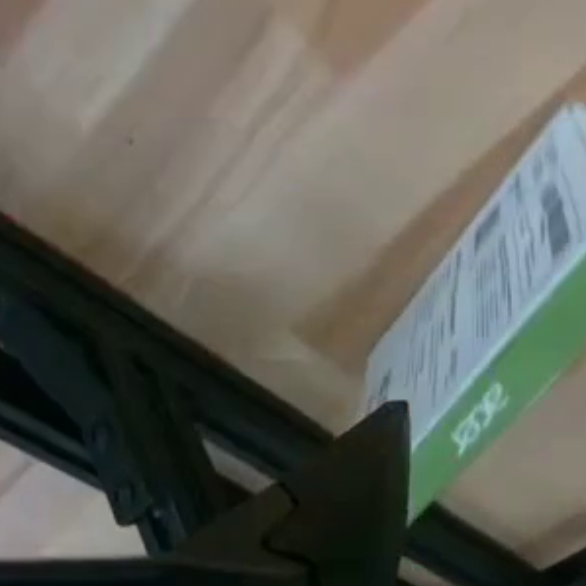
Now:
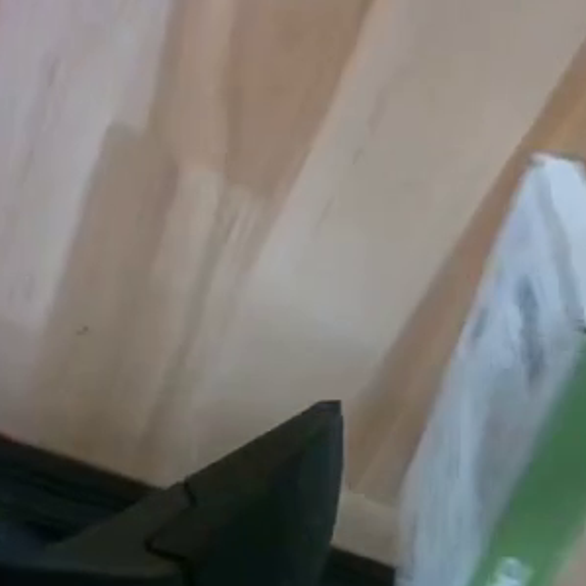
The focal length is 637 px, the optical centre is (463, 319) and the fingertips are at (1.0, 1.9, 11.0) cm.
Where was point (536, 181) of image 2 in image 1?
[570, 117]
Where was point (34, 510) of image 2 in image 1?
[36, 289]
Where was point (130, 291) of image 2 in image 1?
[186, 117]
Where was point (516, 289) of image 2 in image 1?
[540, 191]
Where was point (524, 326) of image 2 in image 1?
[546, 215]
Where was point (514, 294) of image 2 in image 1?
[537, 195]
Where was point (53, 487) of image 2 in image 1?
[53, 279]
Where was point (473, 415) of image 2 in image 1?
[477, 284]
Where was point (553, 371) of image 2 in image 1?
[583, 238]
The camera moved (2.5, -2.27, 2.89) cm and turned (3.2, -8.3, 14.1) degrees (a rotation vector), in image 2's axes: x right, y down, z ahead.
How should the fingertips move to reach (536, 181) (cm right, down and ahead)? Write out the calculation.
In image 1: (570, 117)
Lens distortion: small
With the camera's turn undone = (570, 117) rotated by (-3.2, 8.3, -14.1) degrees = (615, 118)
Shift in x = 615 - 536 = 79 px
Pixels from centre = 615 - 463 = 152 px
Depth = (focal length * move right - pixels from centre * move ahead) / shift = (637 * 2.5 - 152 * 2.89) / 79 = (1592.5 - 439.28) / 79 = 1153.22 / 79 = 14.6 cm
Right of the camera = (x - centre x) * depth / focal length = (536 - 463) * 14.6 / 637 = 1.7 cm
Down from the camera = (y - centre y) * depth / focal length = (181 - 319) * 14.6 / 637 = -3.2 cm
From the fingertips = (right, down, depth) - fingertips = (1.7, -3.2, 14.6) - (1.0, 1.9, 11.0) = (0.7, -5.1, 3.6) cm
Between the fingers? no
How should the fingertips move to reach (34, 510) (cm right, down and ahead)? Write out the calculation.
In image 1: (36, 289)
Lens distortion: small
With the camera's turn undone = (36, 289) rotated by (-3.2, 8.3, -14.1) degrees = (166, 411)
Shift in x = 166 - 34 = 132 px
Pixels from centre = 166 - 463 = -297 px
Depth = (focal length * move right - pixels from centre * move ahead) / shift = (637 * 2.5 - (-297) * 2.89) / 132 = (1592.5 - (-858.33)) / 132 = 2450.83 / 132 = 18.6 cm
Right of the camera: about -12.7 cm
Down from the camera: about 5.6 cm
From the fingertips = (right, down, depth) - fingertips = (-12.7, 5.6, 18.6) - (1.0, 1.9, 11.0) = (-13.7, 3.7, 7.6) cm
Between the fingers? no
